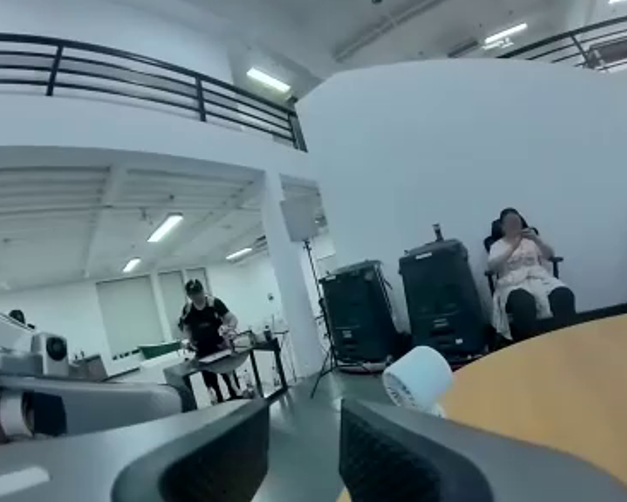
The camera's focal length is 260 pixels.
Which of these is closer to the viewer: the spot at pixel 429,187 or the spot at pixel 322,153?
The spot at pixel 429,187 is closest.
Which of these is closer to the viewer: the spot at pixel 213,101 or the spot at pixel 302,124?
The spot at pixel 213,101 is closest.
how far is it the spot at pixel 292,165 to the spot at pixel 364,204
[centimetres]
I'd say 92 centimeters.
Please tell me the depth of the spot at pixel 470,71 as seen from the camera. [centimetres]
Estimated at 204 centimeters.
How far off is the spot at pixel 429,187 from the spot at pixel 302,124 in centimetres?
roughly 183 centimeters
